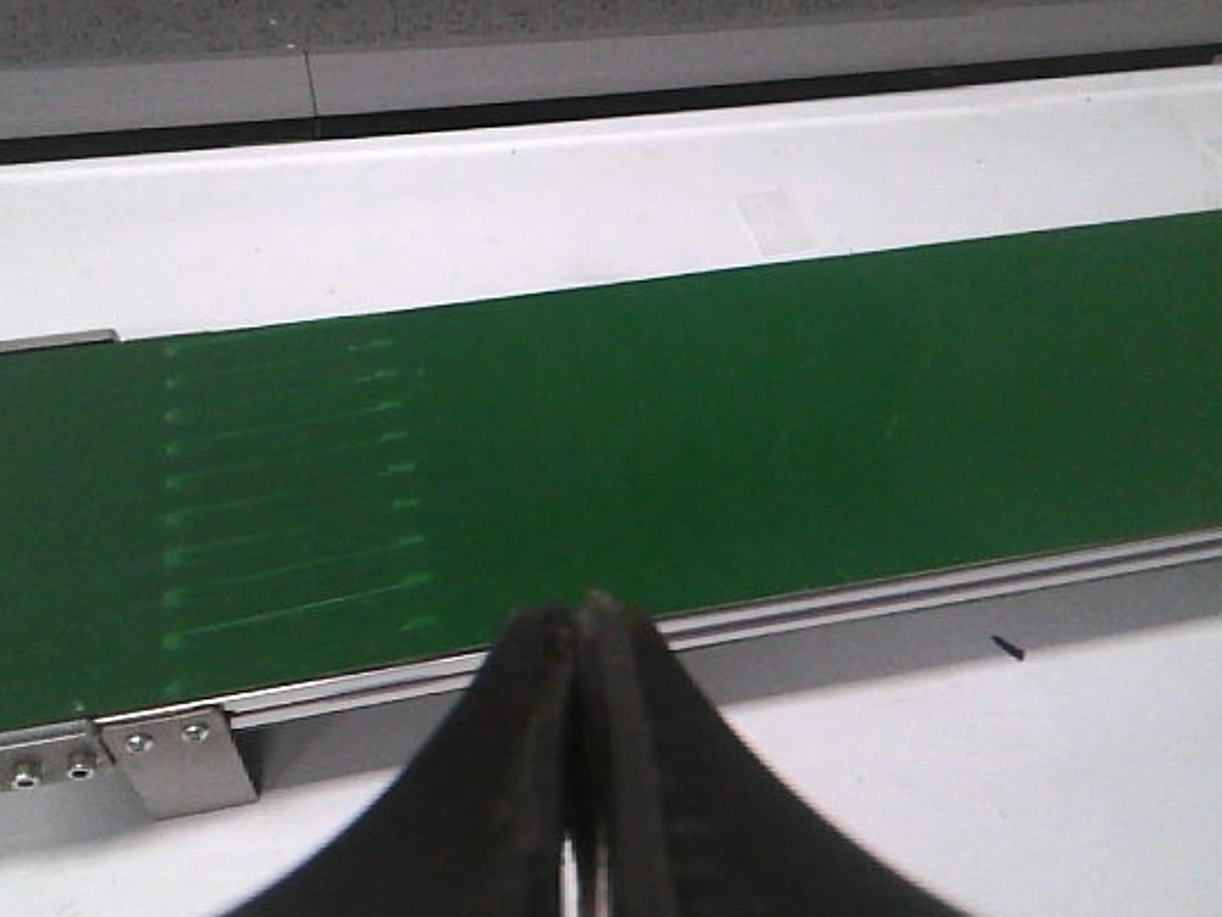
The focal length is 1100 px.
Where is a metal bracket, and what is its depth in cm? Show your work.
Location: (180, 758)
Opposite edges: (124, 772), (236, 750)
Size in pixels = √((236 - 124)² + (772 - 750)²) = 114 px
Real size ≈ 3.3 cm
Depth = focal length · real size / size in pixels = 1100 · 3.3 / 114 = 31.8 cm
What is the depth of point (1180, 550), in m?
0.375
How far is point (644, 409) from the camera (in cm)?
39.4
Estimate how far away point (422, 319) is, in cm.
41.7
